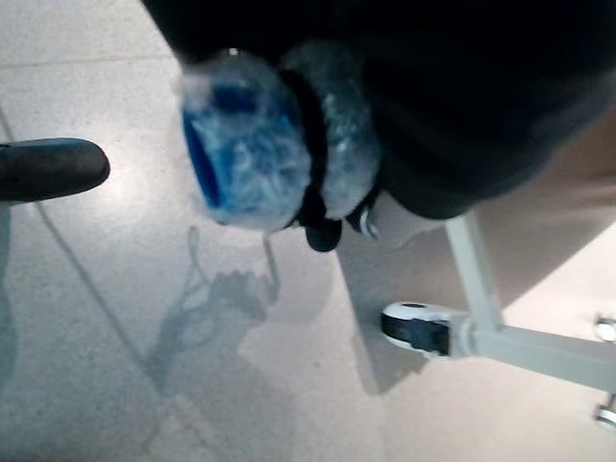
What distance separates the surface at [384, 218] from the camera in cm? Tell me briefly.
It's 10.4 cm away.

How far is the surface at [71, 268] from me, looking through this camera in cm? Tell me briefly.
Depth: 37.1 cm.

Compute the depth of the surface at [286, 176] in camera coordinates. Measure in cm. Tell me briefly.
8.2 cm or so.

